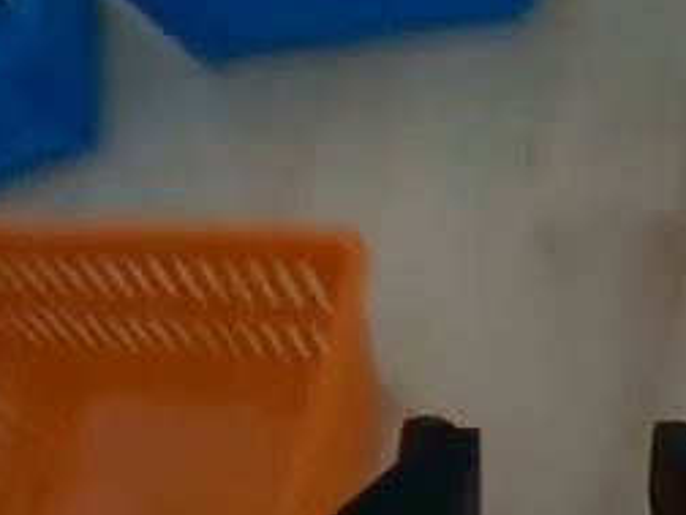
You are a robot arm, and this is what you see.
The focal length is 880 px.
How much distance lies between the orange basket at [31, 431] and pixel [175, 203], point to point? 8 centimeters.
